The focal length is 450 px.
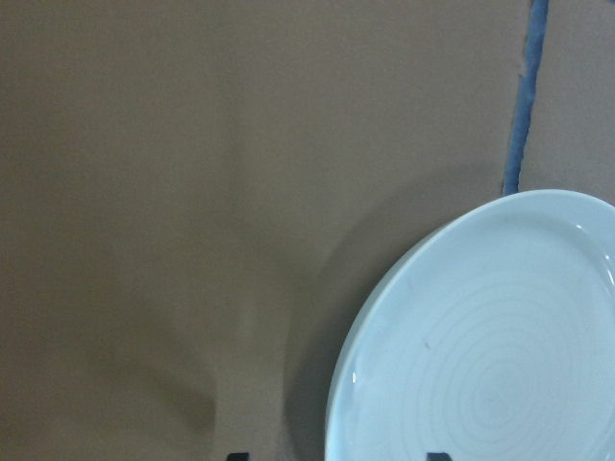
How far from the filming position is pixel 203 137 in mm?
150

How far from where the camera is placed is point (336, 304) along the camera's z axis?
174 millimetres

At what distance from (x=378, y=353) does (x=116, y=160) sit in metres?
0.120

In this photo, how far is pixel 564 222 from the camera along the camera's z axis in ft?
0.648

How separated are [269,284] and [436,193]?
0.078 m

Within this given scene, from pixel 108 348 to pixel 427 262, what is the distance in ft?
0.392

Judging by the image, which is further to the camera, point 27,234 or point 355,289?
point 355,289

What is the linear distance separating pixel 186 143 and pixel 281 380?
3.69 inches

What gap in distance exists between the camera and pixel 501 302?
198mm

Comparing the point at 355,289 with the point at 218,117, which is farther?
the point at 355,289

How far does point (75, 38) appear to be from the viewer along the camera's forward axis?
0.438 ft

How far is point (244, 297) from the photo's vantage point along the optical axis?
0.530ft

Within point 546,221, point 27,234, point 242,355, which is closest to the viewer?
point 27,234

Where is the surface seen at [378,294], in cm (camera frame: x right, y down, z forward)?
(2.6, 2.3, 16.7)

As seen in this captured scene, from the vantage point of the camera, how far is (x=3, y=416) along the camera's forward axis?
140 mm

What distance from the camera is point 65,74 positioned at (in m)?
0.134

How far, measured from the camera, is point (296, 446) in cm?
17.6

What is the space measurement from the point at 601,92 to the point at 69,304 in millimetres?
239

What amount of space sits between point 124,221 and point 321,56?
89 millimetres

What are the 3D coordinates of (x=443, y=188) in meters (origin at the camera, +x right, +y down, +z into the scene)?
(0.056, -0.018, 0.184)

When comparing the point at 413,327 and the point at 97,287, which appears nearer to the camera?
the point at 97,287

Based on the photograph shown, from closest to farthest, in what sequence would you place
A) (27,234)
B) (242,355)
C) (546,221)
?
(27,234), (242,355), (546,221)

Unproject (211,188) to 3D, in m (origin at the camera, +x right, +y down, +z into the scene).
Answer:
(-0.033, -0.015, 0.153)
